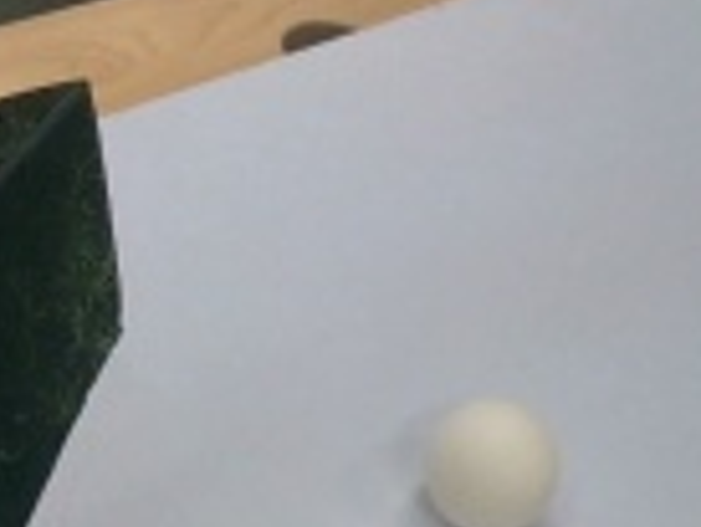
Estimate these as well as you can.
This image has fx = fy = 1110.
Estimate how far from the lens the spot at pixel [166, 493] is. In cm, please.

33.1

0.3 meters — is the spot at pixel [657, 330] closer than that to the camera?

No.

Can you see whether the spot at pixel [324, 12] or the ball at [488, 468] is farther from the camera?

spot at pixel [324, 12]

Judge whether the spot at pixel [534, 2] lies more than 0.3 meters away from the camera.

Yes.

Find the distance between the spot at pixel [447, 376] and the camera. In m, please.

0.380

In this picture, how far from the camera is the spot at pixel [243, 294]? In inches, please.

15.5

